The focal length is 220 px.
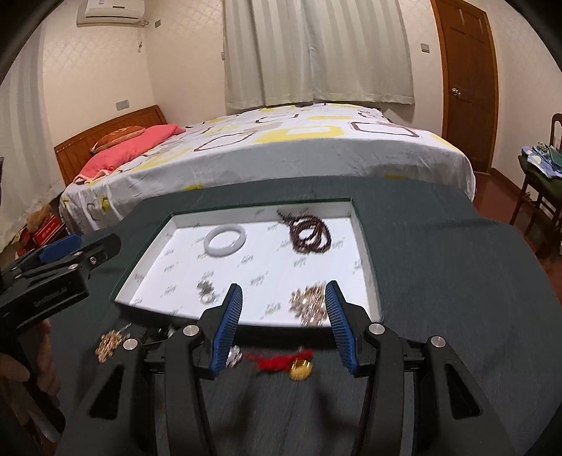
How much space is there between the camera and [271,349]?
186 millimetres

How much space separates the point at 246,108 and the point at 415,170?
5.561ft

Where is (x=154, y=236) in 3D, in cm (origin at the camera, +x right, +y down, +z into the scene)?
(-22.7, 0.2, 32.7)

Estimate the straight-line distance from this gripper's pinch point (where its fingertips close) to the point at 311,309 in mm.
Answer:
93

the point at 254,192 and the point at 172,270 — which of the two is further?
the point at 254,192

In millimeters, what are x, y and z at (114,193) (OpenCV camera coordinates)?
(-723, -177, 697)

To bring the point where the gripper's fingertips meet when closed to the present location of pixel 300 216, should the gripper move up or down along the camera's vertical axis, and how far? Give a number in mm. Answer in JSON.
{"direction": "up", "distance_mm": 66}

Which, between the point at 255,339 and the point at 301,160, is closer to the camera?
the point at 255,339

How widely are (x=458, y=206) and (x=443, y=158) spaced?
7.47 inches

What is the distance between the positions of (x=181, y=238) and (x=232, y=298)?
1.005 ft

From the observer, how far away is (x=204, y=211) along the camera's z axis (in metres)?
0.36

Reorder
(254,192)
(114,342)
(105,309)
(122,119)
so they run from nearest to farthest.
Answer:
(114,342), (105,309), (254,192), (122,119)

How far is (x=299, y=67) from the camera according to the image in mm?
1370

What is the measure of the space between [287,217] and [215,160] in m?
0.36

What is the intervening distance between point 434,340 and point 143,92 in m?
2.62

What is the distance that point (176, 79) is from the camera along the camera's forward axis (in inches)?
61.65

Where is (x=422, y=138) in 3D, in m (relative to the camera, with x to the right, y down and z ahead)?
(0.409, -0.286, 0.494)

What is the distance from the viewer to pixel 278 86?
1499 mm

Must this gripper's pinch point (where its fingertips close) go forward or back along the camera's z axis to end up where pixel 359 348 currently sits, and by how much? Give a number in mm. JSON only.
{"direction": "back", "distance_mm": 61}

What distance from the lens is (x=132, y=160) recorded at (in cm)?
95.0

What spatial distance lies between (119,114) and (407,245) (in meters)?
2.30

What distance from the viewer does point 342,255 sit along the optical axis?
0.27 meters

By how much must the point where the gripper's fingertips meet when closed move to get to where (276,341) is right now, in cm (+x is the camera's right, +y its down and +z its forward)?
(-0.8, 6.7, 6.3)

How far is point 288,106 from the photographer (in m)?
1.57

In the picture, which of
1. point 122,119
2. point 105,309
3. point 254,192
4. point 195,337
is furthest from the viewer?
point 122,119

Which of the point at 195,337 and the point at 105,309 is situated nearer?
the point at 195,337

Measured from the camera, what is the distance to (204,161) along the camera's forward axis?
1.914 feet
